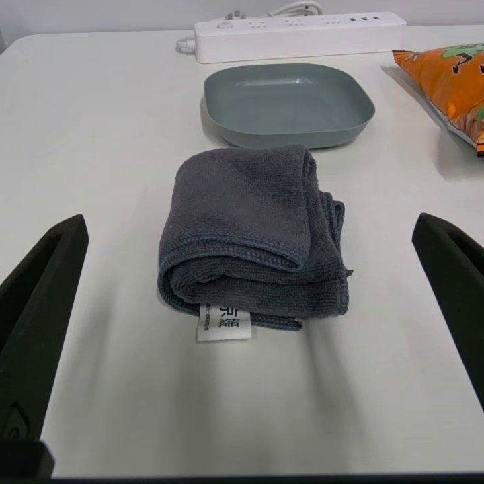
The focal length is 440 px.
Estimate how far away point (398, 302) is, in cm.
22.2
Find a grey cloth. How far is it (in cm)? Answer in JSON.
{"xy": [251, 234], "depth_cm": 19.5}
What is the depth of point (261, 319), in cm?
21.3
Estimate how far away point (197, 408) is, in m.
0.183
